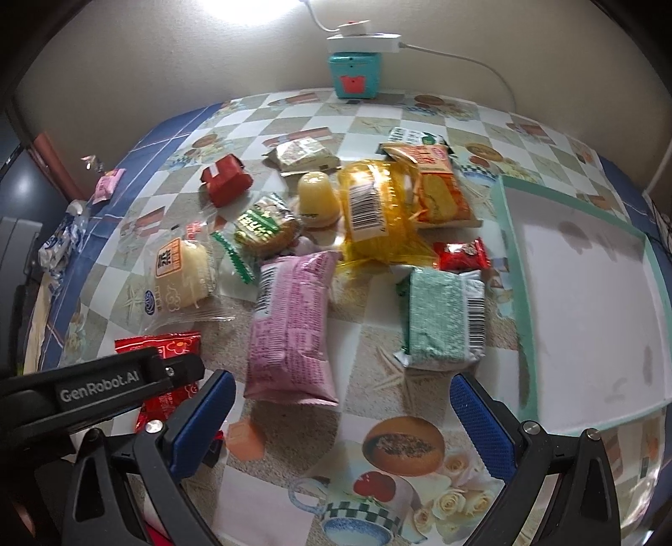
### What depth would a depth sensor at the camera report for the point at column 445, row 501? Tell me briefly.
Approximately 11.5cm.

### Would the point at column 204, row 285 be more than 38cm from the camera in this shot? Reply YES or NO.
NO

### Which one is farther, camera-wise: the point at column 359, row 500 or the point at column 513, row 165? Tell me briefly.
The point at column 513, row 165, I'd say.

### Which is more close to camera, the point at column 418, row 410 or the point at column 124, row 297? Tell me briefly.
The point at column 418, row 410 is nearer.

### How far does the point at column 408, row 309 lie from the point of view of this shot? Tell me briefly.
The camera is 15.4cm from the point at column 408, row 309.

